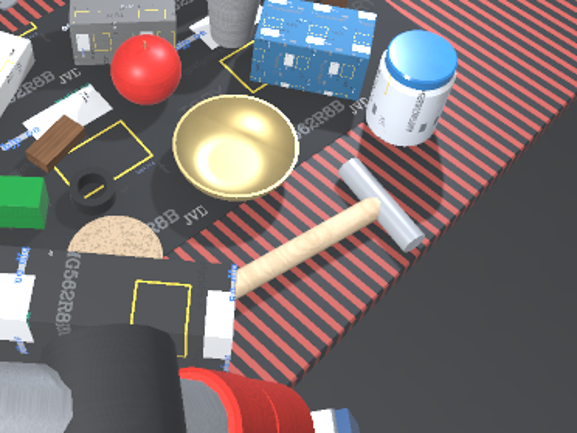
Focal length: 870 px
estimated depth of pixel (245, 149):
0.960 m
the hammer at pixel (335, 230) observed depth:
0.898 m
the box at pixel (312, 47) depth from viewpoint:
0.953 m
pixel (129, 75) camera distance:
0.926 m
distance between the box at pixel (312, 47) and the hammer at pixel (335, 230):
0.206 m
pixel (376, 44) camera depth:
1.063 m
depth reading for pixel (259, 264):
0.868 m
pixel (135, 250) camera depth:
0.882 m
